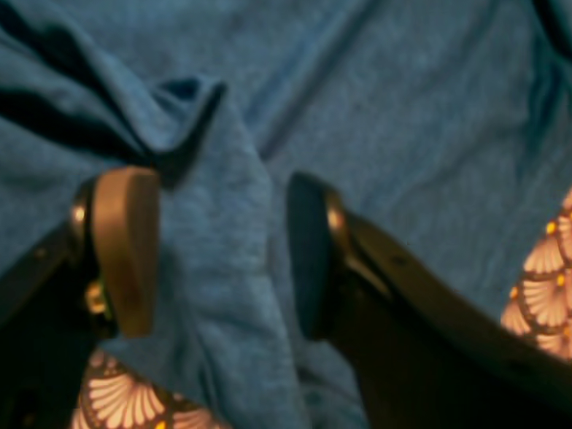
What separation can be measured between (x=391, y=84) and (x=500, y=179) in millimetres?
79

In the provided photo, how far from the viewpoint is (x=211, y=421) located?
0.17m

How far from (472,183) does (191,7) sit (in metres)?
0.16

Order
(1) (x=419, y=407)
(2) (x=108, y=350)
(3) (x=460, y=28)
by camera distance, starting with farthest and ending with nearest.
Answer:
1. (3) (x=460, y=28)
2. (2) (x=108, y=350)
3. (1) (x=419, y=407)

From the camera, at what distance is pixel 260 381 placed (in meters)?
0.16

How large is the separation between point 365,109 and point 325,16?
0.153 ft

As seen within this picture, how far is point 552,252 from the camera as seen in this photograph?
24.5cm

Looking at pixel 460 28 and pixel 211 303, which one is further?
pixel 460 28

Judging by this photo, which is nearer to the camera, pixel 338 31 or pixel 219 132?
pixel 219 132

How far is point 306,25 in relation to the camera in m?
0.19

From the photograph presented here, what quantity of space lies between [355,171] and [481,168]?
0.238ft

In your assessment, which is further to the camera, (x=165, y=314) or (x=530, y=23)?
(x=530, y=23)

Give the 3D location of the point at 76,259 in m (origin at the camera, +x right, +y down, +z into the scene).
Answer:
(-0.043, 0.009, 0.076)

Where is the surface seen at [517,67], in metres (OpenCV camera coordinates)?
(0.120, -0.078, 0.236)

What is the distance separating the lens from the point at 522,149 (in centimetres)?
23.5

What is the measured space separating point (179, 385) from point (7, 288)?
4.22 inches

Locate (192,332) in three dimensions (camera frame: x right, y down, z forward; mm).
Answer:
(-38, 48, 158)

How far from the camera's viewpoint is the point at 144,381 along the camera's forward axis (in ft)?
0.51

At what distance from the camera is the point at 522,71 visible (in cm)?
23.8

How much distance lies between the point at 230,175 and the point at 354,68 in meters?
0.08

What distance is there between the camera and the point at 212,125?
0.533 ft

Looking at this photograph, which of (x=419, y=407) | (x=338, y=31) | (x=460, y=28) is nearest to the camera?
(x=419, y=407)

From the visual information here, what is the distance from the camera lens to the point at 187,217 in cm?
16.0
